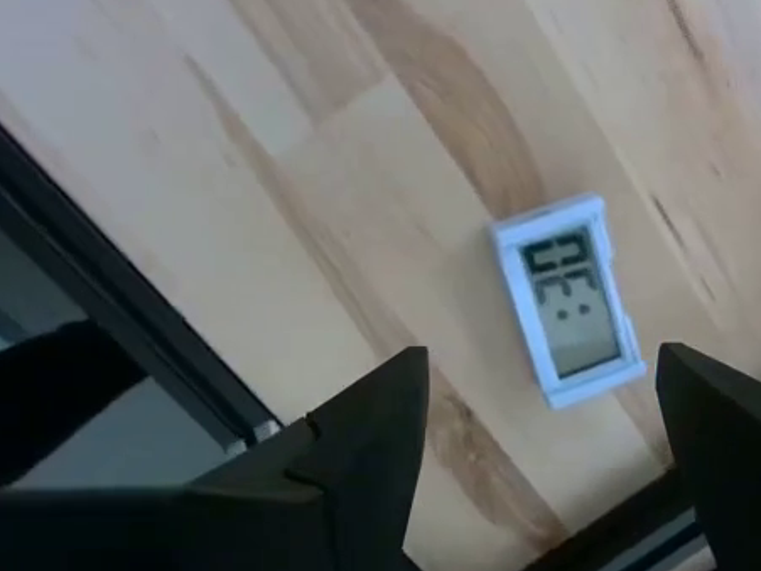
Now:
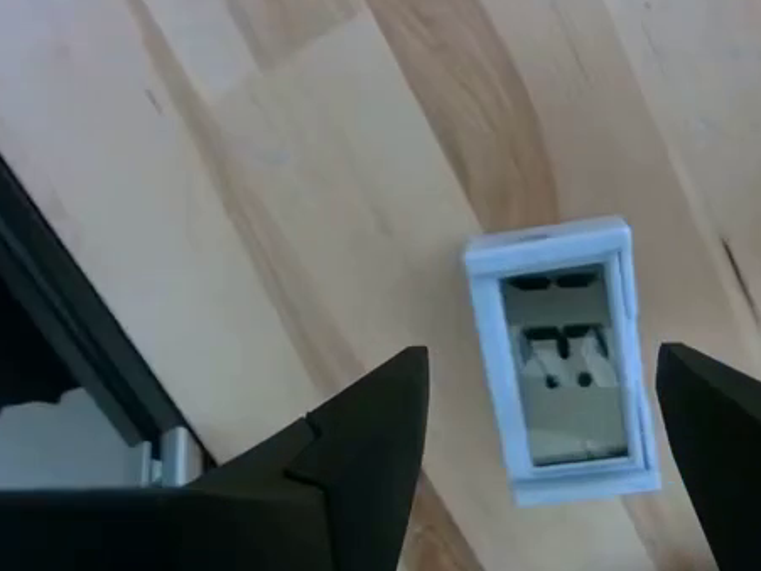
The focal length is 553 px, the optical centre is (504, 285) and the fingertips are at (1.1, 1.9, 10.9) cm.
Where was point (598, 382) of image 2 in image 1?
[593, 309]
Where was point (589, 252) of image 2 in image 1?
[577, 219]
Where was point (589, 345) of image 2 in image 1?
[583, 283]
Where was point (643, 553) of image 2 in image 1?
[636, 432]
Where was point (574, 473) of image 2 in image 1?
[588, 378]
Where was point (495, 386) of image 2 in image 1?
[525, 325]
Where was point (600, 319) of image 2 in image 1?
[588, 264]
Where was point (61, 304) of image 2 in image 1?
[155, 339]
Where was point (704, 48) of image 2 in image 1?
[623, 76]
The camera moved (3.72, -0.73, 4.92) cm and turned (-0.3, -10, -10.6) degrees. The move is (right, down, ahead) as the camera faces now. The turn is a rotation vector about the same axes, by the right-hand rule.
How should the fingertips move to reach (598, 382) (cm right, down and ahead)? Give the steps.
Match in image 1: (593, 309)
Lens distortion: small
Corrected for the turn = (593, 309) rotated by (0.3, 10, 10.6) degrees = (689, 333)
Shift in x = 689 - 598 = 91 px
Pixels from centre = 689 - 504 = 185 px
Depth = (focal length × move right - pixels from centre × move ahead) / shift = (553 × 3.72 - 185 × 4.92) / 91 = (2057.16 - 910.2) / 91 = 1146.96 / 91 = 12.6 cm
Right of the camera = (x - centre x) × depth / focal length = (598 - 504) × 12.6 / 553 = 2.1 cm
Down from the camera = (y - centre y) × depth / focal length = (382 - 285) × 12.6 / 553 = 2.2 cm
From the fingertips = (right, down, depth) - fingertips = (2.1, 2.2, 12.6) - (1.1, 1.9, 10.9) = (1.0, 0.3, 1.7) cm
Between the fingers? maybe
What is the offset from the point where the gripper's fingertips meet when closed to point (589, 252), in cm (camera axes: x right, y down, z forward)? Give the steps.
Match in image 1: (577, 219)
Lens distortion: small
Corrected for the turn = (577, 219) rotated by (0.3, 10, 10.6) degrees = (690, 238)
Shift in x = 690 - 589 = 101 px
Pixels from centre = 690 - 504 = 186 px
Depth = (focal length × move right - pixels from centre × move ahead) / shift = (553 × 3.72 - 186 × 4.92) / 101 = (2057.16 - 915.12) / 101 = 1142.04 / 101 = 11.3 cm
Right of the camera = (x - centre x) × depth / focal length = (589 - 504) × 11.3 / 553 = 1.7 cm
Down from the camera = (y - centre y) × depth / focal length = (252 - 285) × 11.3 / 553 = -0.7 cm
From the fingertips = (right, down, depth) - fingertips = (1.7, -0.7, 11.3) - (1.1, 1.9, 10.9) = (0.6, -2.6, 0.4) cm
Between the fingers? no
